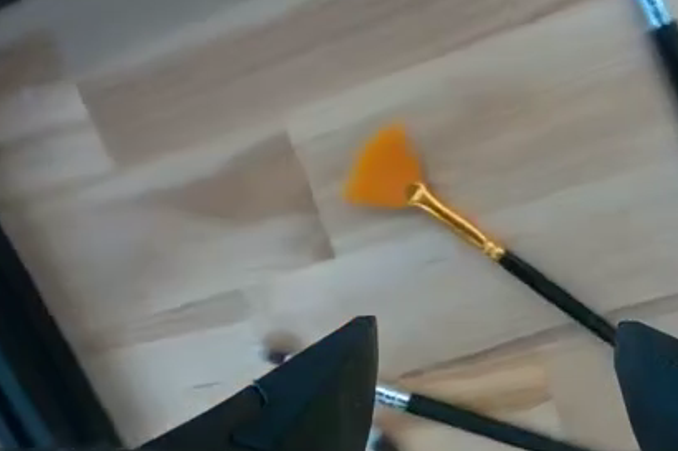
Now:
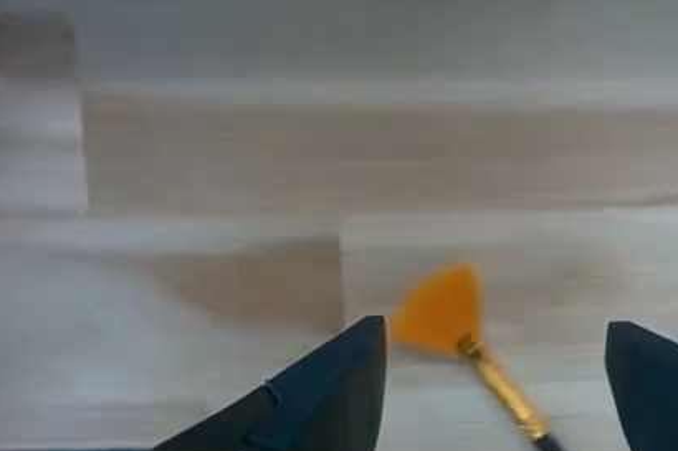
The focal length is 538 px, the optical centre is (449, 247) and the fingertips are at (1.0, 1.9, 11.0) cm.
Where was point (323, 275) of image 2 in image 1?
[286, 169]
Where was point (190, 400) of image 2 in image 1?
[230, 290]
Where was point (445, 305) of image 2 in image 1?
[387, 166]
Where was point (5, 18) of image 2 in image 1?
[13, 45]
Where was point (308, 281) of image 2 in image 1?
[278, 178]
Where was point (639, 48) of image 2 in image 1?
out of view
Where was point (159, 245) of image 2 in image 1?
[168, 179]
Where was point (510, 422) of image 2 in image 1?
[471, 249]
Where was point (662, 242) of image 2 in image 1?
[569, 46]
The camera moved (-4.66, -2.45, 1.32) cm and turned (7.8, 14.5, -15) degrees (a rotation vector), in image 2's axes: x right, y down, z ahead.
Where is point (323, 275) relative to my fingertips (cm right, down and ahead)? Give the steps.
Same point in image 1: (286, 169)
Lens distortion: small
Corrected for the turn = (286, 169) rotated by (-7.8, -14.5, 15) degrees = (147, 176)
Disparity in x = 147 - 323 = -176 px
Pixels from centre = 147 - 449 = -302 px
Depth = (focal length · move right - pixels from centre · move ahead) / disparity = (538 · (-4.66) - (-302) · 1.32) / (-176) = (-2507.08 - (-398.64)) / (-176) = -2108.44 / (-176) = 12.0 cm
Right of the camera = (x - centre x) · depth / focal length = (323 - 449) · 12.0 / 538 = -2.8 cm
Down from the camera = (y - centre y) · depth / focal length = (275 - 247) · 12.0 / 538 = 0.6 cm
Offset = (right, down, depth) - fingertips = (-2.8, 0.6, 12.0) - (1.0, 1.9, 11.0) = (-3.8, -1.3, 1.0) cm
Would the fingertips close on that exact spot? maybe
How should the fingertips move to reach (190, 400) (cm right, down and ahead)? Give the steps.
Same point in image 1: (230, 290)
Lens distortion: small
Corrected for the turn = (230, 290) rotated by (-7.8, -14.5, 15) degrees = (30, 288)
Disparity in x = 30 - 190 = -160 px
Pixels from centre = 30 - 449 = -419 px
Depth = (focal length · move right - pixels from centre · move ahead) / disparity = (538 · (-4.66) - (-419) · 1.32) / (-160) = (-2507.08 - (-553.08)) / (-160) = -1954 / (-160) = 12.2 cm
Right of the camera = (x - centre x) · depth / focal length = (190 - 449) · 12.2 / 538 = -5.9 cm
Down from the camera = (y - centre y) · depth / focal length = (400 - 247) · 12.2 / 538 = 3.5 cm
Offset = (right, down, depth) - fingertips = (-5.9, 3.5, 12.2) - (1.0, 1.9, 11.0) = (-6.9, 1.6, 1.2) cm
Would the fingertips close on that exact spot? no
